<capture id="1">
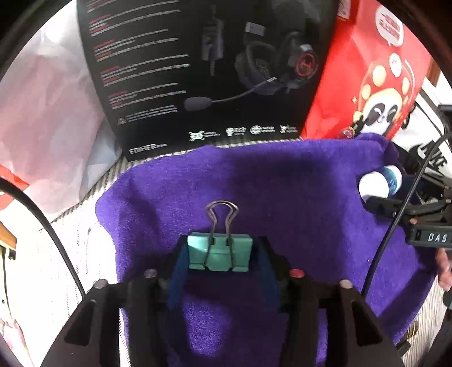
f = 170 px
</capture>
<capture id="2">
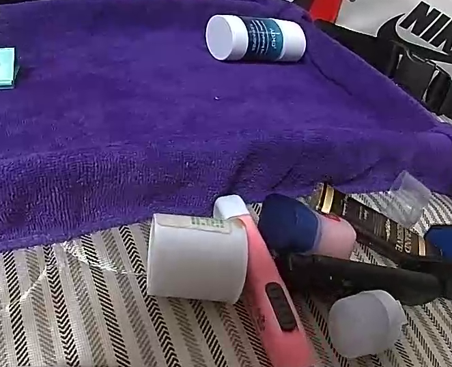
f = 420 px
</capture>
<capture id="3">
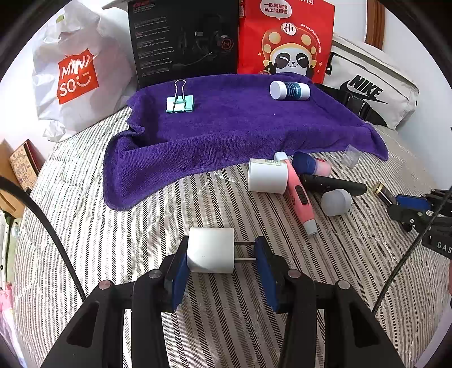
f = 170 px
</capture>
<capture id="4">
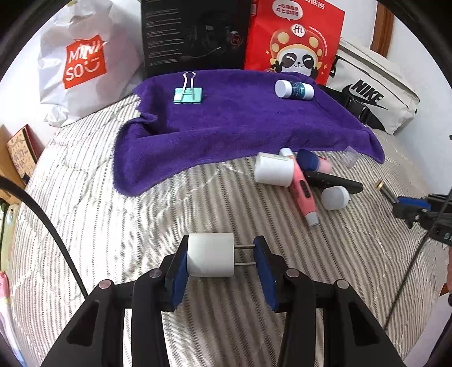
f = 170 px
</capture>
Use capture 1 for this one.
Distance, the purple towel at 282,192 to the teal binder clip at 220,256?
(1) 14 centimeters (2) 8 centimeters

(2)

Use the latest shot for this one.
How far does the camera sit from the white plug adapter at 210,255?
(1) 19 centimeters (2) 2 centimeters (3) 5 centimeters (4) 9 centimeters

(4)

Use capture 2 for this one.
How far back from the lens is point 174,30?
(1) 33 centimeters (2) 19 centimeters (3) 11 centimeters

(1)

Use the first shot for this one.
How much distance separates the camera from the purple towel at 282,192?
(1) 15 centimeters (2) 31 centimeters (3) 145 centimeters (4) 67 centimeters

(1)

